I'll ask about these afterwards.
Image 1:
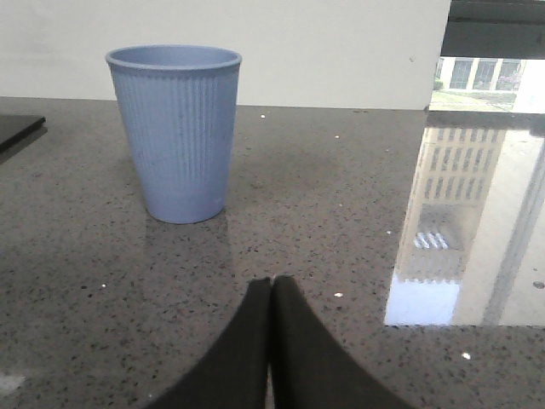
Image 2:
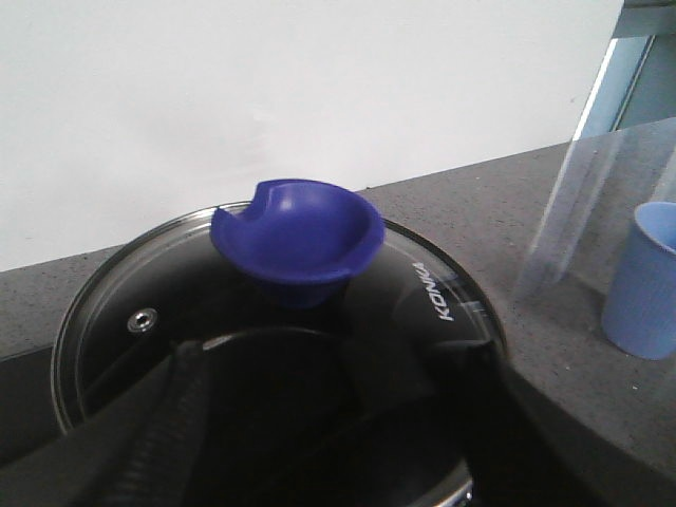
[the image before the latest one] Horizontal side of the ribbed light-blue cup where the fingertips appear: right
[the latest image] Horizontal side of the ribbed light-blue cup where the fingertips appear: left
